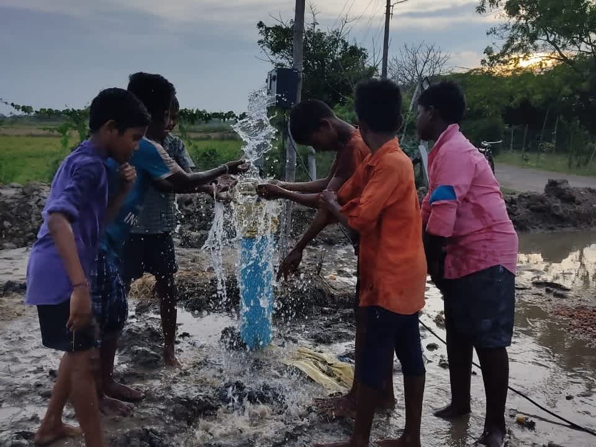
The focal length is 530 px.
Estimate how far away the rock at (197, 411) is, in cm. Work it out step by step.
Edges: (171, 411), (219, 407)
Physical span: about 30.1 cm
Apparent span = sqrt((219 - 171)^2 + (411 - 407)^2) = 48 px
Distance from the camera = focal length * physical span / apparent span = 530 * 30.1 / 48 = 332.4 cm
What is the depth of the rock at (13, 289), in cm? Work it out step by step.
Edges: (0, 289), (26, 285)
Physical span: about 28.4 cm
Apparent span = sqrt((26 - 0)^2 + (289 - 285)^2) = 26 px
Distance from the camera = focal length * physical span / apparent span = 530 * 28.4 / 26 = 578.9 cm
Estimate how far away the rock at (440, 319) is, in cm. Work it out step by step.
Edges: (442, 310), (443, 329)
Physical span: about 18.1 cm
Apparent span = sqrt((443 - 442)^2 + (329 - 310)^2) = 19 px
Distance from the camera = focal length * physical span / apparent span = 530 * 18.1 / 19 = 504.9 cm
